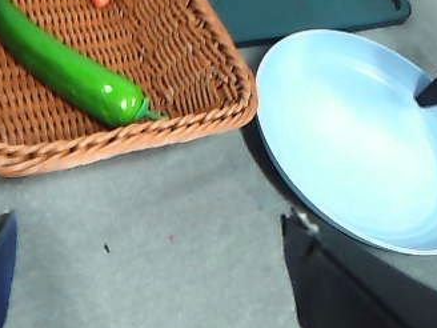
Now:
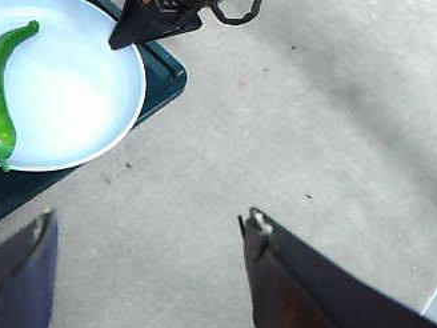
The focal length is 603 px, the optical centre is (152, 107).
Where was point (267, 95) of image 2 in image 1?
out of view
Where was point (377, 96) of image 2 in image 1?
out of view
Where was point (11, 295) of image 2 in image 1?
on the gripper
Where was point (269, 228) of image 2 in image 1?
on the gripper
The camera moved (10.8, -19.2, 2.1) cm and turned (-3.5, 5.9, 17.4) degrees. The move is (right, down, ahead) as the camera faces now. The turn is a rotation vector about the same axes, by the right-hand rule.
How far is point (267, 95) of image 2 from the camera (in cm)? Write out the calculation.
Match in image 1: out of view, so can't triangulate
Depth ≈ 60.9 cm
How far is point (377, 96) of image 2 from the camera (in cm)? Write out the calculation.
Match in image 1: out of view, so can't triangulate
Depth ≈ 63.7 cm
